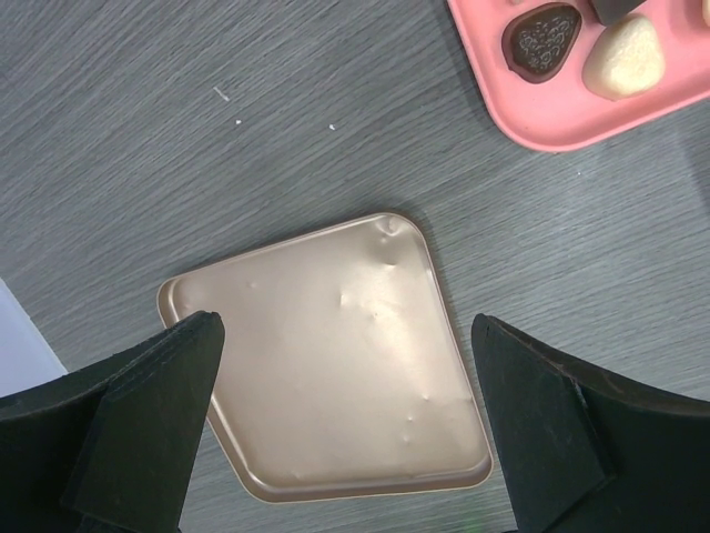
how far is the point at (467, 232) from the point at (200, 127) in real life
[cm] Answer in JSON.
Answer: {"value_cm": 16.5}
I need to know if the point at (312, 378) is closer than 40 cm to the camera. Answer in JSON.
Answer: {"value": true}
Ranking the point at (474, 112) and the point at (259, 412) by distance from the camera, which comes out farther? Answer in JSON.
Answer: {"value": "point at (259, 412)"}
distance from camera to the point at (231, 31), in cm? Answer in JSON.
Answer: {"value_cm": 23.2}
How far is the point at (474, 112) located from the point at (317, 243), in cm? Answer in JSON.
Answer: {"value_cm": 11.1}
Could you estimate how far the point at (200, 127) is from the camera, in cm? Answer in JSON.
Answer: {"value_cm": 25.4}
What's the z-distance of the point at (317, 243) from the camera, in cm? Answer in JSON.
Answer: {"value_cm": 25.8}
